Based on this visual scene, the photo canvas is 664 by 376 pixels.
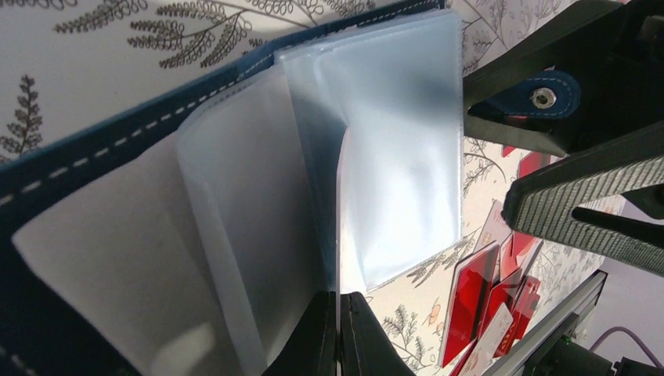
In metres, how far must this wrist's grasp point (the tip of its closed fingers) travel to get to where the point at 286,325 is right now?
0.034

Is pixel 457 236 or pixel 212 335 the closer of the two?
pixel 212 335

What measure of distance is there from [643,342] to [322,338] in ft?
2.868

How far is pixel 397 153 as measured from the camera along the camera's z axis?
12.1cm

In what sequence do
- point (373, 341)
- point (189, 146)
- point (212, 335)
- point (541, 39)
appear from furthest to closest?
point (541, 39)
point (212, 335)
point (189, 146)
point (373, 341)

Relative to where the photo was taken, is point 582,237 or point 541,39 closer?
point 582,237

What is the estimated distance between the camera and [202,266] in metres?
0.098

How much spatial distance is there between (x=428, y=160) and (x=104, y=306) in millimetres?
111

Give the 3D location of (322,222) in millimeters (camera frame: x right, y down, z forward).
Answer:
(-4, 12, 117)

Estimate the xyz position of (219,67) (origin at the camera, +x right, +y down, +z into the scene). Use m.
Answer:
(-0.029, -0.030, 0.086)

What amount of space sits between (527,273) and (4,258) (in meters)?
0.360

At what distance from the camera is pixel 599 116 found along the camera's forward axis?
150 mm

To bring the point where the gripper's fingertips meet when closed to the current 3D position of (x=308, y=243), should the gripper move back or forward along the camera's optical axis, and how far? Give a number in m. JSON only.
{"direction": "forward", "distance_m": 0.022}

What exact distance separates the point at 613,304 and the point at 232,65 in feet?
2.891

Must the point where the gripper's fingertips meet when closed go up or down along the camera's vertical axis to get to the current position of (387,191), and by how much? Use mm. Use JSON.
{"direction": "up", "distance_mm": 33}

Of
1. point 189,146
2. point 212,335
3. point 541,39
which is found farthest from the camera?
point 541,39

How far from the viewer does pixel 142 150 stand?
80 mm

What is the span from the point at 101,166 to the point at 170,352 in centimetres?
5.8

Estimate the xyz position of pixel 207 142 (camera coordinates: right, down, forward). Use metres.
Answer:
(-0.033, -0.012, 0.088)

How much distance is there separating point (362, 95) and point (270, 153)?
3.4cm

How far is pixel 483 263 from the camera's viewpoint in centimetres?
23.6

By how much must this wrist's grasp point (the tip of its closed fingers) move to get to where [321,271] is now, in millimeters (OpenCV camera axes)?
(-6, -4, 29)

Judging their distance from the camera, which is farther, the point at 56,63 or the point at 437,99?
the point at 437,99

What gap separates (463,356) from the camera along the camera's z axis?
0.876 ft

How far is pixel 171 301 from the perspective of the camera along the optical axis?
9.5cm

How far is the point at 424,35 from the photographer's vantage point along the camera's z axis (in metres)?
0.109

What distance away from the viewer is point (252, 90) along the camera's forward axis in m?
0.091
